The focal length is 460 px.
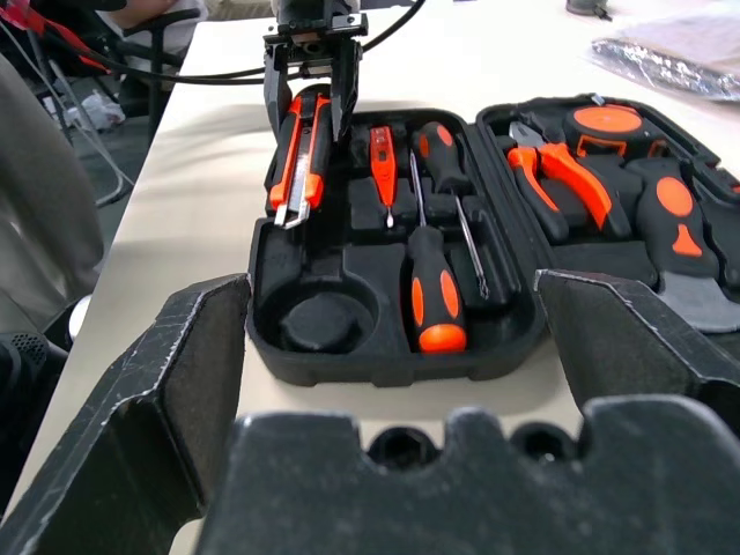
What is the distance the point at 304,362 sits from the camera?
0.205 meters

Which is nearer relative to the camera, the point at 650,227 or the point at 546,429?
the point at 546,429

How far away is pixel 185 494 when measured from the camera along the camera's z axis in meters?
0.066

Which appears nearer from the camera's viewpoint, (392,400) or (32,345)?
(392,400)

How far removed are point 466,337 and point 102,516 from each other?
0.184 metres

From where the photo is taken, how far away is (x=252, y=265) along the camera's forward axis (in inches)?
9.91

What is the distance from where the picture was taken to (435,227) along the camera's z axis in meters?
0.282

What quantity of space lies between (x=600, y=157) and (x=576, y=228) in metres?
0.072

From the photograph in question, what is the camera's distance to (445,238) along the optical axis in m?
0.280

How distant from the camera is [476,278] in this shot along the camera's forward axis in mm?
249

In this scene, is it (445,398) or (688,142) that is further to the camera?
(688,142)

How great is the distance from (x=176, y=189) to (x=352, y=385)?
231mm

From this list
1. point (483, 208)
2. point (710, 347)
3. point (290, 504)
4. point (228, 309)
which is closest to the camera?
point (290, 504)

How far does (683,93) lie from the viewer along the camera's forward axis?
17.07 inches

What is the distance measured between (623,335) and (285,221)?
215 millimetres

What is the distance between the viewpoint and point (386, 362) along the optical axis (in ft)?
0.670

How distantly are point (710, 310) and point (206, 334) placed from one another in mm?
246

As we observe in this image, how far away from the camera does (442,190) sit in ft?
0.982

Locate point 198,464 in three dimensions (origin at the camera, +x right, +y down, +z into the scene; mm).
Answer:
(-23, 27, 65)

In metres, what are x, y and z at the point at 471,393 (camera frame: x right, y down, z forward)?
(0.052, 0.057, 0.217)

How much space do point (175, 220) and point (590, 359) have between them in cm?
30.9

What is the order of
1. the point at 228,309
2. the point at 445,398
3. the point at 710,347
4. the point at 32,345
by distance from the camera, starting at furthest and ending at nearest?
1. the point at 32,345
2. the point at 445,398
3. the point at 228,309
4. the point at 710,347

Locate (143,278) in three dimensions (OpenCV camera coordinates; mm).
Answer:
(-137, 3, 288)
